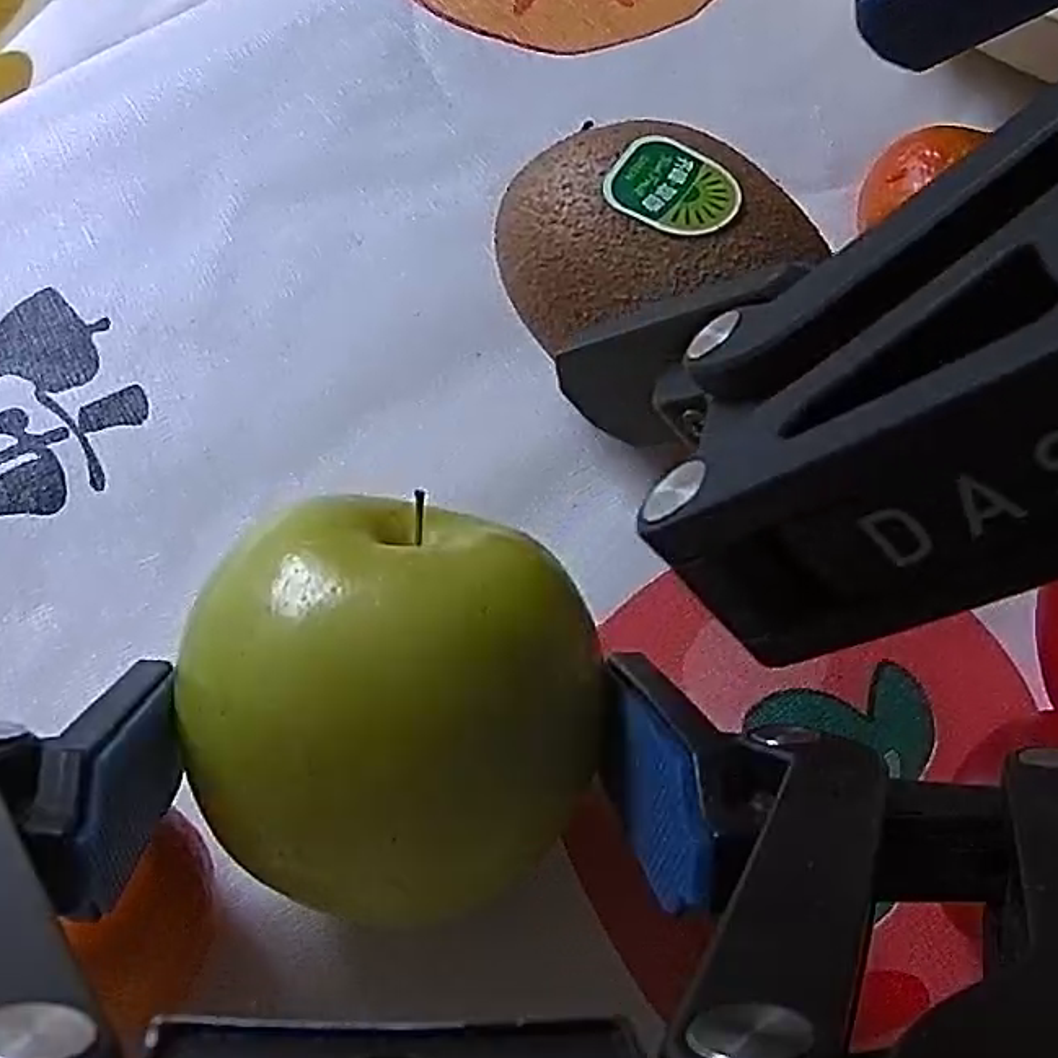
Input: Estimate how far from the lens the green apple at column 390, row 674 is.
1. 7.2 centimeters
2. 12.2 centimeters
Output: 2
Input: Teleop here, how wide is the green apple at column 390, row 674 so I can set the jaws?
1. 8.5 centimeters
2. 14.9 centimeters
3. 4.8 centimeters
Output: 3
